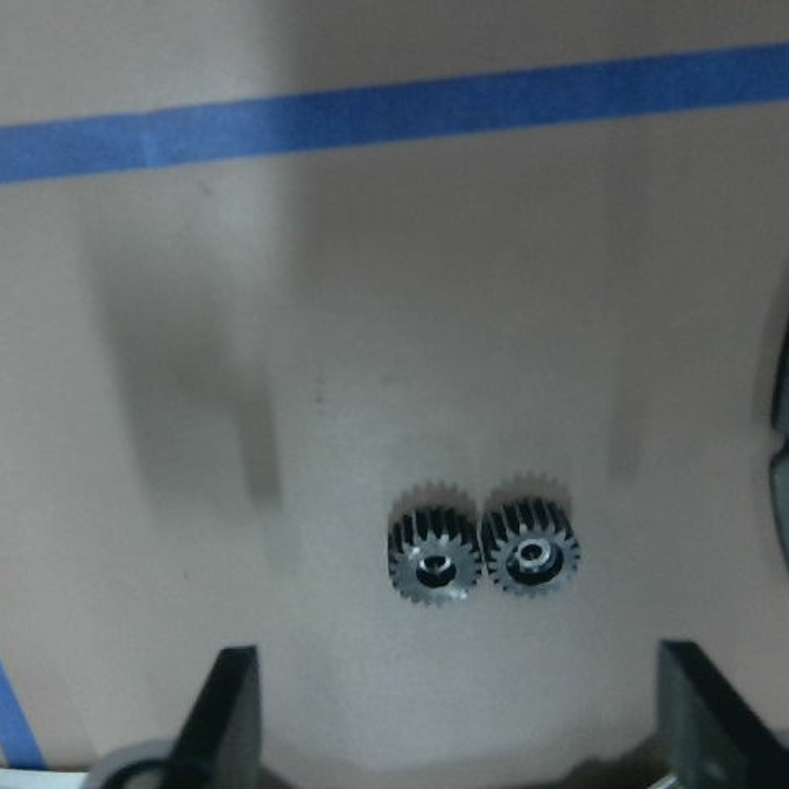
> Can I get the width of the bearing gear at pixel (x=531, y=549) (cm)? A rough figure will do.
2 centimetres
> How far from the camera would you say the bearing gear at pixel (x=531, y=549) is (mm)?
180 millimetres
